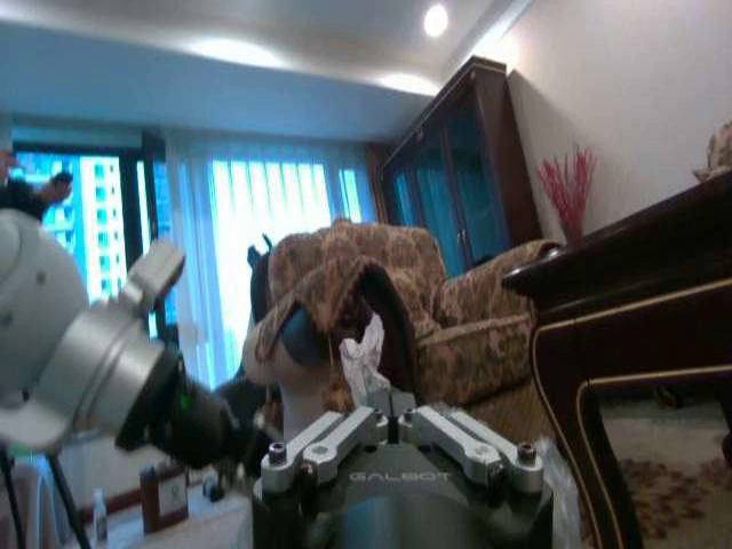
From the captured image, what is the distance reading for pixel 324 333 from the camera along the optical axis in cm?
104.5

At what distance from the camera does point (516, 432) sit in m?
1.11

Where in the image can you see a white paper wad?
[364, 347]
